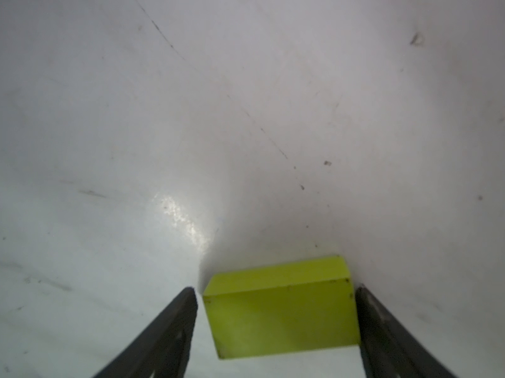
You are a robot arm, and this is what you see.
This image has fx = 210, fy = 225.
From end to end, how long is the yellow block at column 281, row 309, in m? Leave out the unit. 0.059
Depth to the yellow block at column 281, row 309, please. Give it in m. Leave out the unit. 0.084
